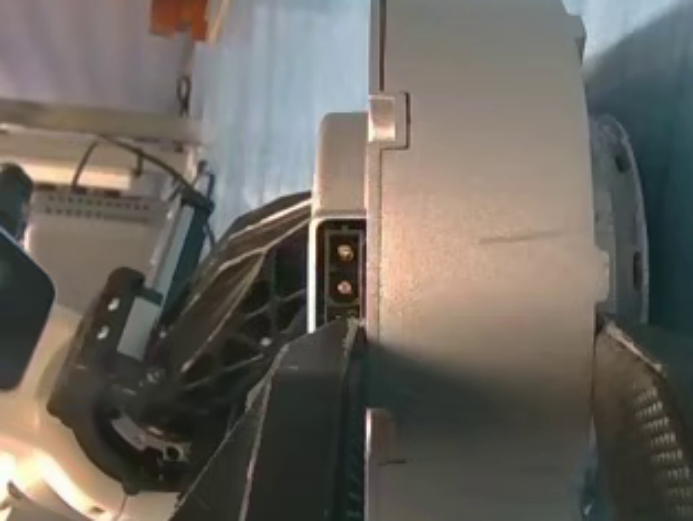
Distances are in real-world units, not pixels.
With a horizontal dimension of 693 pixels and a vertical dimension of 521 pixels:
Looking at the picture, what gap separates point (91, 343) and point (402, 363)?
136 millimetres

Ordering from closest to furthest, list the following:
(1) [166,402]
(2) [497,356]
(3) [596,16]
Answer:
(2) [497,356] < (3) [596,16] < (1) [166,402]

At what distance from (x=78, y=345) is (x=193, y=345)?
0.05 meters

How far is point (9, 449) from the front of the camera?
0.755ft

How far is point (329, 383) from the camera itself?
8.1cm

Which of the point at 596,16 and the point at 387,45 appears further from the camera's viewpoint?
the point at 596,16

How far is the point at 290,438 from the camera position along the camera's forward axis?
76 millimetres

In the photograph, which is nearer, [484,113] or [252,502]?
[252,502]

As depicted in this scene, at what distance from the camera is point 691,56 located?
0.13 metres

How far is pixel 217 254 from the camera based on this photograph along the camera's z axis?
0.19m

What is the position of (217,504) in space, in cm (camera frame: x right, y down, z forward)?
(-1.0, 2.0, 7.1)

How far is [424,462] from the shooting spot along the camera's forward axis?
3.89 inches

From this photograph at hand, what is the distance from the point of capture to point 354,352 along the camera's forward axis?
89 millimetres

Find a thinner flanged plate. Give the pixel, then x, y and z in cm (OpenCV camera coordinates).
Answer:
(475, 157), at (1.5, -1.2, 10.0)

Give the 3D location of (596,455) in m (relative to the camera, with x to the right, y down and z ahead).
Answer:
(0.028, 0.022, 0.097)

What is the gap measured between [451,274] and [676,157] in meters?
0.05

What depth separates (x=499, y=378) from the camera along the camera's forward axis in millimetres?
95
